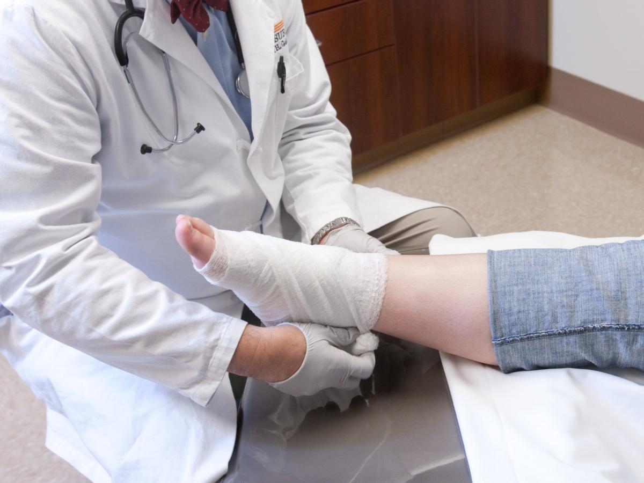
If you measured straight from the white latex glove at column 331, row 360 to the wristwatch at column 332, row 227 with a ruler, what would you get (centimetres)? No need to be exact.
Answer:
25 cm
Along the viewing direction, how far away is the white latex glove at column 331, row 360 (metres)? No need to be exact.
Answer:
1.12 m
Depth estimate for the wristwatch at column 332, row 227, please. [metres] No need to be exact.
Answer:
1.32 m
